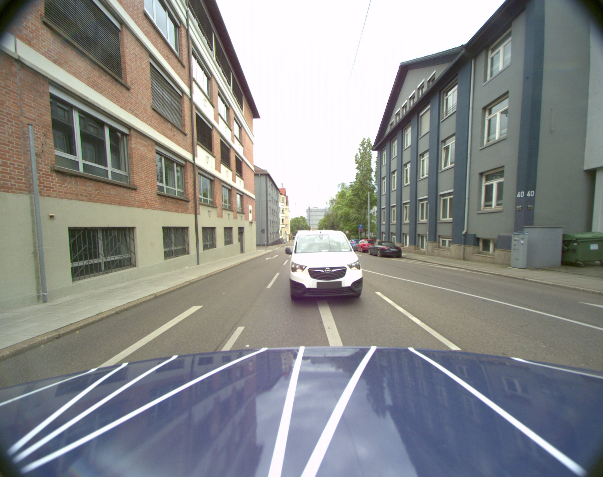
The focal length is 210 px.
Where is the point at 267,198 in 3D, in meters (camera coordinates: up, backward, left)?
(8.00, -39.91, 6.56)

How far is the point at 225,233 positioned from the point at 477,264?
58.4ft

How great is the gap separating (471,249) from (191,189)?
1724 centimetres

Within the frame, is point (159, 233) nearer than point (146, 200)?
No

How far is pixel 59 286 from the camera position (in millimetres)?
5614

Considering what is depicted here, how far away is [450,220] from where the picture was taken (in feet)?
50.1

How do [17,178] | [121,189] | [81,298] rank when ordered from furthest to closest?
[121,189]
[81,298]
[17,178]

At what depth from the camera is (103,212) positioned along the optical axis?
22.6 ft

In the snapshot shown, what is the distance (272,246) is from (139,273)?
30.9 m

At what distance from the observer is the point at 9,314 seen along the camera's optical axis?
464cm

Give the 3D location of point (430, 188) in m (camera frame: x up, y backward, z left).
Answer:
(4.24, -17.09, -10.31)

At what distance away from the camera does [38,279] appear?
5046mm

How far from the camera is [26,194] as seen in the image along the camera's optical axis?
500 centimetres

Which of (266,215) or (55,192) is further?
(266,215)

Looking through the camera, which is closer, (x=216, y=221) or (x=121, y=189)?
(x=121, y=189)

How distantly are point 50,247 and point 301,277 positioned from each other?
652 cm

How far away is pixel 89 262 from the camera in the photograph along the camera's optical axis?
669 cm

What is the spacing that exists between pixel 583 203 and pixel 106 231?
783 inches

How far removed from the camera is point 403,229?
2220cm

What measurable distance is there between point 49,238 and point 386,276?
10.9m

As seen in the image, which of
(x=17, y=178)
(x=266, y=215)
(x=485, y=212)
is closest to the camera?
(x=17, y=178)

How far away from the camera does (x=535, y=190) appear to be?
9.74m

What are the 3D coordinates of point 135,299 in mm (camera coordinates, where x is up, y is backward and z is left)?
(-1690, -6119, 4832)
